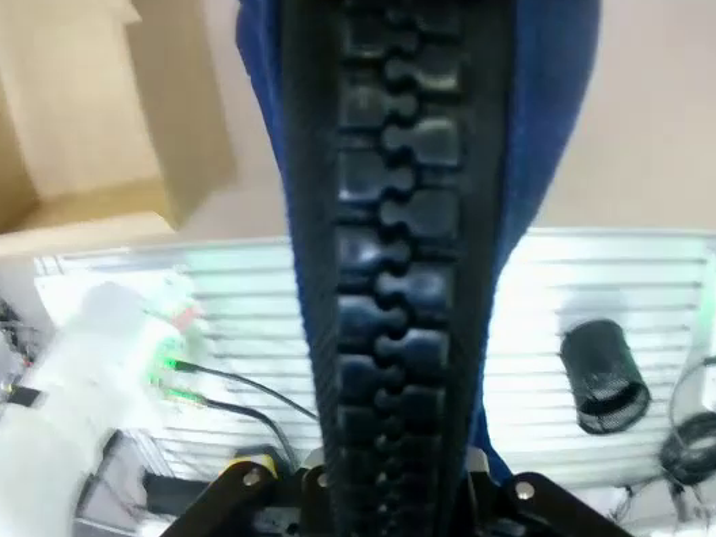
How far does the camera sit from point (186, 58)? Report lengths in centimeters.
23.8
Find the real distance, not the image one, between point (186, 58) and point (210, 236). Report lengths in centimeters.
13.1
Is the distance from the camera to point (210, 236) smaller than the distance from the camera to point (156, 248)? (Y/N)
Y
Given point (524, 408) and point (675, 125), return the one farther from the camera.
point (524, 408)
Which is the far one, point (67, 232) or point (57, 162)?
point (57, 162)
